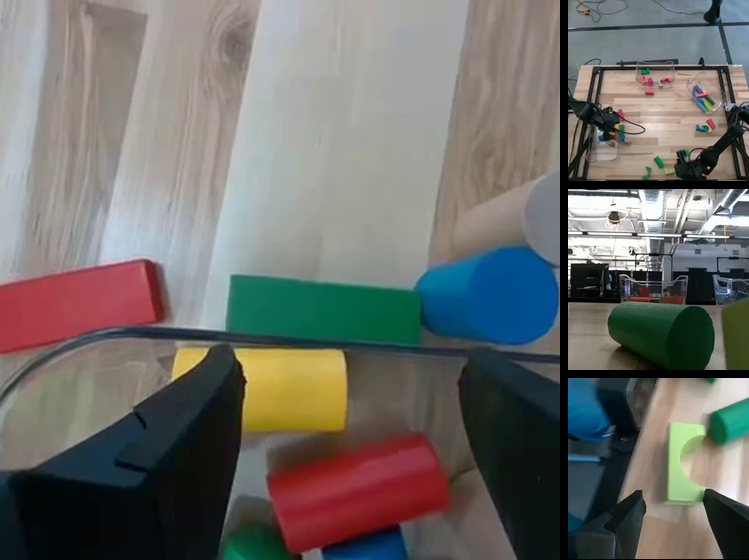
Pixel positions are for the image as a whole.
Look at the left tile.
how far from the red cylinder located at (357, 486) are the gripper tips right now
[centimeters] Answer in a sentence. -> From the fingertips, the distance to the red cylinder located at (357, 486) comes to 8.3cm.
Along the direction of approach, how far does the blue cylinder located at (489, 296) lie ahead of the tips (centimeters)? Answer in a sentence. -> The approach-axis offset between the TCP and the blue cylinder located at (489, 296) is 4.3cm.
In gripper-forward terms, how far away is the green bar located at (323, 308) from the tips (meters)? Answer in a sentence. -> In the pointing direction, the distance still to close between the jaws and the green bar located at (323, 308) is 0.080m.
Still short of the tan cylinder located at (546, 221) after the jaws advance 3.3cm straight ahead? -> yep
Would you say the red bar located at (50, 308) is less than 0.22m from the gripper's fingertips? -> yep
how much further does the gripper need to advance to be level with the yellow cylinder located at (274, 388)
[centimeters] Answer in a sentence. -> The forward offset of the yellow cylinder located at (274, 388) from the gripper's fingertips along the gripper's axis is 5.3cm.
